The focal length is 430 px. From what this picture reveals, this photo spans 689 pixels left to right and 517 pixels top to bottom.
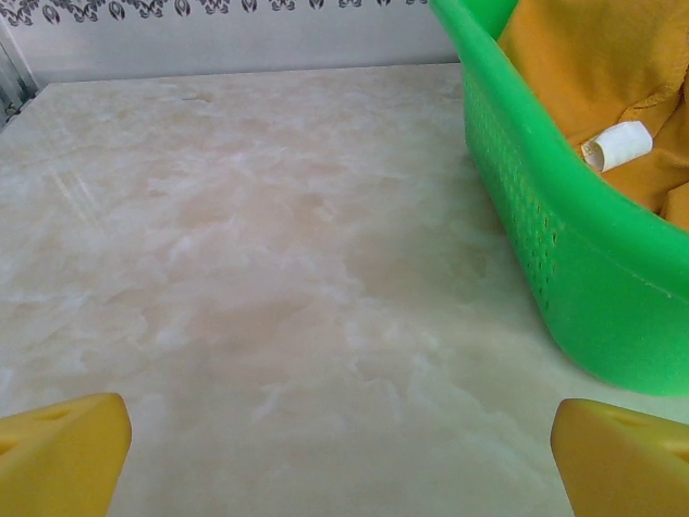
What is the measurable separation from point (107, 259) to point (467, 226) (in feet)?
0.642

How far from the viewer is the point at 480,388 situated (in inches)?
6.73

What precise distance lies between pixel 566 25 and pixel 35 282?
0.310 meters

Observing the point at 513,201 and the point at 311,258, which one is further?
the point at 311,258

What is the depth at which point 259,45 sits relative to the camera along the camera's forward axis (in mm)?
402

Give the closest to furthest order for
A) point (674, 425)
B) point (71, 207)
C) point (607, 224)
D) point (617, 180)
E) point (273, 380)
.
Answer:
point (674, 425), point (607, 224), point (273, 380), point (617, 180), point (71, 207)

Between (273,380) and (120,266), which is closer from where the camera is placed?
(273,380)

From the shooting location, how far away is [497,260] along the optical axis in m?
0.217

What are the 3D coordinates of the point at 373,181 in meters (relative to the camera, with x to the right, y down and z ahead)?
(0.018, -0.048, 0.266)

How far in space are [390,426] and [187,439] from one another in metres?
0.077

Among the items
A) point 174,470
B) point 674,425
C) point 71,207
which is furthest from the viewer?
point 71,207

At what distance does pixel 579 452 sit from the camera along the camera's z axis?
8.5 centimetres

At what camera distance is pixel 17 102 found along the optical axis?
0.394m

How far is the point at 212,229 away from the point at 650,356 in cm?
20.7

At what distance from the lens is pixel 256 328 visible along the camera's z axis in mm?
194

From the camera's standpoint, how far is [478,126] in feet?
0.772

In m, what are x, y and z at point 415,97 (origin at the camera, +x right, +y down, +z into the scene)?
(0.055, -0.126, 0.337)

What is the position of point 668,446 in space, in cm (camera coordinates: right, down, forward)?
(5.3, 3.1, 7.0)

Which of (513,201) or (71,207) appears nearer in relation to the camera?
(513,201)

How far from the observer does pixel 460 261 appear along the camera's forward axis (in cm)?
21.8

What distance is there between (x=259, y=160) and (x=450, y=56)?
240 mm

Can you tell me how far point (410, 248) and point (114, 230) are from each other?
0.552 feet

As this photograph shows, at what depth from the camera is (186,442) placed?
0.159 metres
